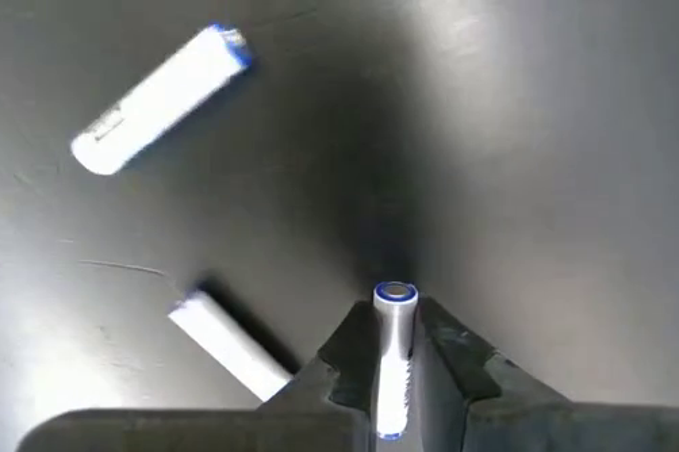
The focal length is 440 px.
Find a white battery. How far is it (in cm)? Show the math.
Location: (213, 58)
Edges: (81, 162), (241, 35)
Apparent size = sqrt((241 - 81)^2 + (162 - 35)^2) = 204 px
Physical size ≈ 4.9 cm
Depth = focal length * physical size / apparent size = 440 * 4.9 / 204 = 10.6 cm
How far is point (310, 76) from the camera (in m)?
0.10
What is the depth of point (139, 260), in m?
0.12
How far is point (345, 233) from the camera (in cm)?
11.6
